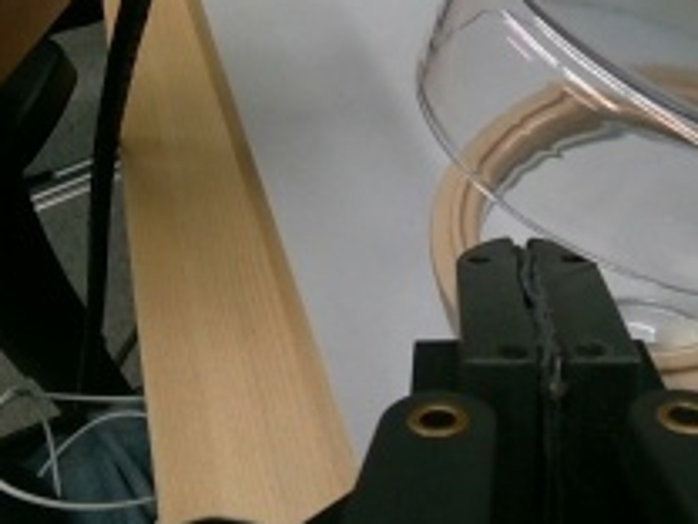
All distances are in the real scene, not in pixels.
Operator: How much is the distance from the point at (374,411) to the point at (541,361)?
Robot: The distance is about 149 mm.
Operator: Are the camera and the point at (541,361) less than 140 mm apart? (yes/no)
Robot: yes
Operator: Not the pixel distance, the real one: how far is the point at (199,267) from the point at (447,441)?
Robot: About 250 mm.
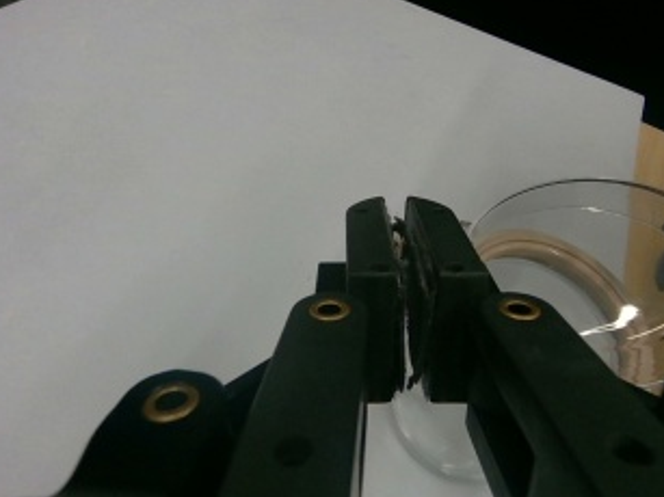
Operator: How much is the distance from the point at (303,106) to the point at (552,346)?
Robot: The distance is about 319 mm.
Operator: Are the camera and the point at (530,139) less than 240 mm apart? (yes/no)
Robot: no
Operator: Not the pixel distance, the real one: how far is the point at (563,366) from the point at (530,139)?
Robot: About 359 mm.
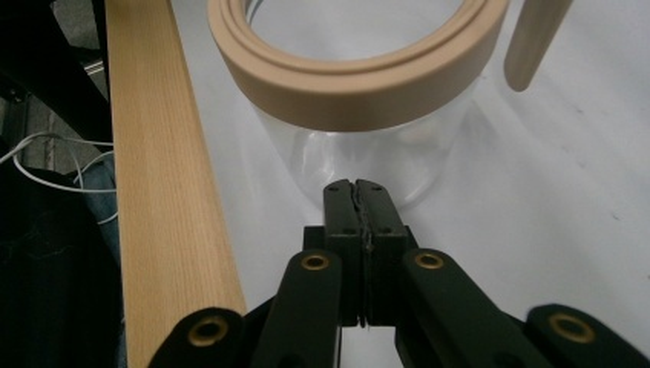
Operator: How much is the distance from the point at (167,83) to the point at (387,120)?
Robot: The distance is about 207 mm.
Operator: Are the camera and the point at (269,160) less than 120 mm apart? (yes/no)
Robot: no
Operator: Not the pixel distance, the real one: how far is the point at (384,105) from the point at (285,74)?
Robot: About 24 mm.
